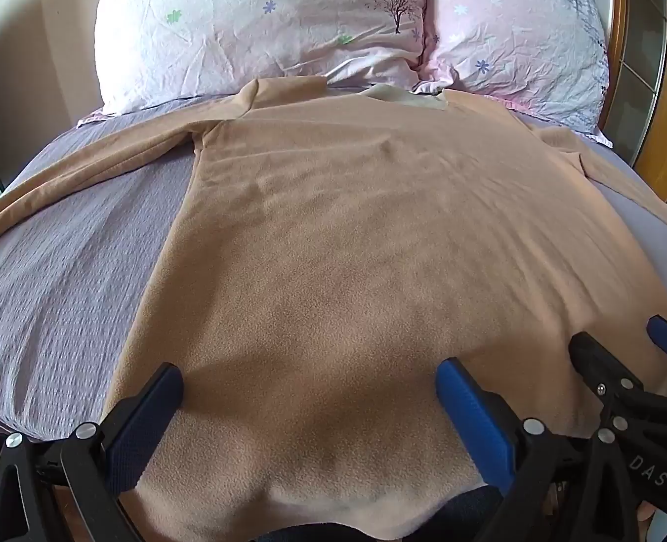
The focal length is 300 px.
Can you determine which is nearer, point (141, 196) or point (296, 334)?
point (296, 334)

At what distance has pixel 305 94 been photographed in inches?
13.32

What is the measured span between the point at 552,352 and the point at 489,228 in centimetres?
9.0

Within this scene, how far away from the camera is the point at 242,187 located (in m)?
0.190

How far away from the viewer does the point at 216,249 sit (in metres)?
0.152

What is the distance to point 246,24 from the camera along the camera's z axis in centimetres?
30.8

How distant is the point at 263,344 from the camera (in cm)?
11.8

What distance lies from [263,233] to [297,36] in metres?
0.356

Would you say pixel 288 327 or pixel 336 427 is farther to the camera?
pixel 288 327

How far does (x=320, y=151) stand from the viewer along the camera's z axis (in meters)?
0.228

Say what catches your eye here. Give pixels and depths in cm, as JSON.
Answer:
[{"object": "tan long-sleeved shirt", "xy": [360, 233], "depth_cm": 16.5}, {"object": "bed", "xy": [54, 293], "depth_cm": 13.0}]

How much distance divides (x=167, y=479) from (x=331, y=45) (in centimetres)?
49.0

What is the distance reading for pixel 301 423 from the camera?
0.096 meters

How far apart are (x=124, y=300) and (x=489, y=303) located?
0.187m

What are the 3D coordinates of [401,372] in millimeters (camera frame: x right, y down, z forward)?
(27, 39, 112)

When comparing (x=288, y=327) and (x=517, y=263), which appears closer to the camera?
(x=288, y=327)

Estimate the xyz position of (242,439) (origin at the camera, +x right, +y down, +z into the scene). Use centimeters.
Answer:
(-3.1, 5.9, 9.1)

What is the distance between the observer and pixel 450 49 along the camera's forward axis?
37.6cm
